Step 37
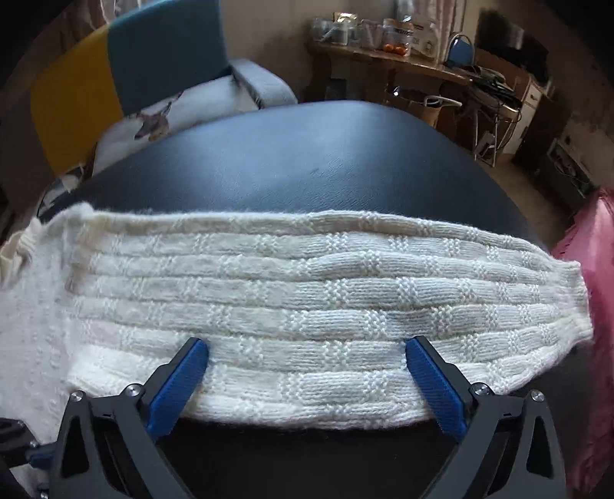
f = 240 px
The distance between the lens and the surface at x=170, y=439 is 9 centimetres.
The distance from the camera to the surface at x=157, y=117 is 41 centimetres.
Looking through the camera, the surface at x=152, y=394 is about 6 centimetres away.
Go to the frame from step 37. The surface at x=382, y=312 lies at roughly 12 centimetres from the camera.
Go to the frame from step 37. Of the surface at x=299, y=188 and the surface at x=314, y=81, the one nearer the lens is the surface at x=299, y=188.
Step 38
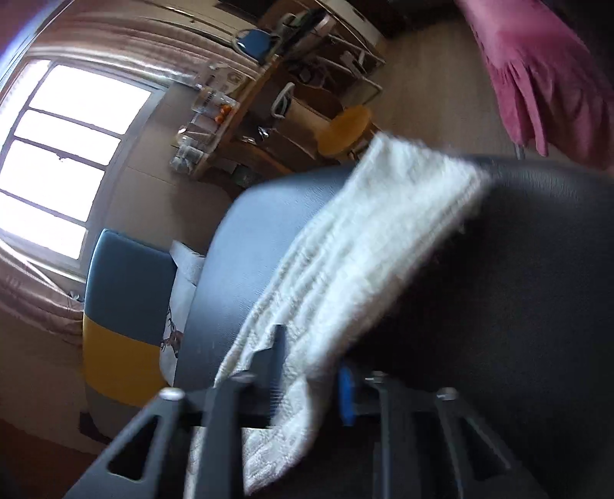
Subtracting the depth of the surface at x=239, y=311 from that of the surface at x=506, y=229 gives -16 centimetres.
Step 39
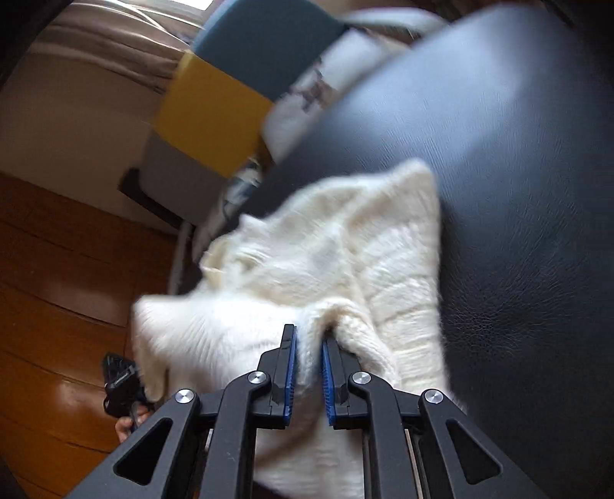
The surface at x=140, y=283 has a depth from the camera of 126 centimetres.
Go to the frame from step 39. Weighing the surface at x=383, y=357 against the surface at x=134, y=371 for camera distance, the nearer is the surface at x=383, y=357.
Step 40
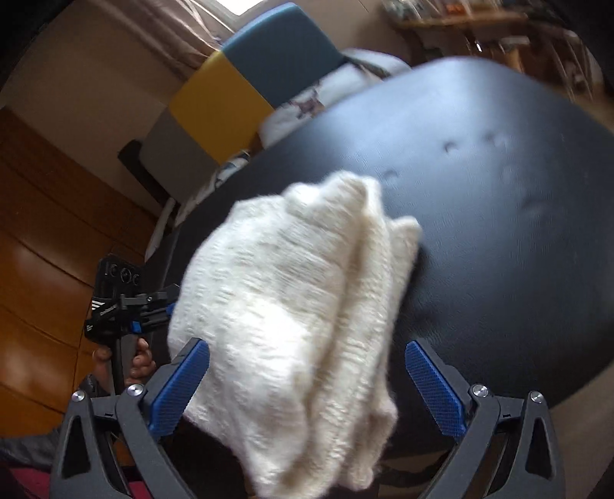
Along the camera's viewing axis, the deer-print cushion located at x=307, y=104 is 65 centimetres out.
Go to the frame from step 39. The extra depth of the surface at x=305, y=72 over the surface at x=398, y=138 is 38 centimetres.
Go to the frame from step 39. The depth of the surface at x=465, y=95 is 14 centimetres.
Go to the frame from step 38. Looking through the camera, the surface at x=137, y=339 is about 76 centimetres away.
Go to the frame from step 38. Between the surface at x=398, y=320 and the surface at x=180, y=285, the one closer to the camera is the surface at x=398, y=320.
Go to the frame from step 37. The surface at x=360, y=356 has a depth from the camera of 11 centimetres.
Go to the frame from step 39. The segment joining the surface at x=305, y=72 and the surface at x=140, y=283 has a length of 146 centimetres.
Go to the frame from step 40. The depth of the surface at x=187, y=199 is 102 centimetres.
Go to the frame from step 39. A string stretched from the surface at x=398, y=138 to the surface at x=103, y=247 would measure 172 centimetres.
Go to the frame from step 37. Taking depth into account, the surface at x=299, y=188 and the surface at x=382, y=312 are 12 centimetres apart.
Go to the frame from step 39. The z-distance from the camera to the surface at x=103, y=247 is 115 centimetres.
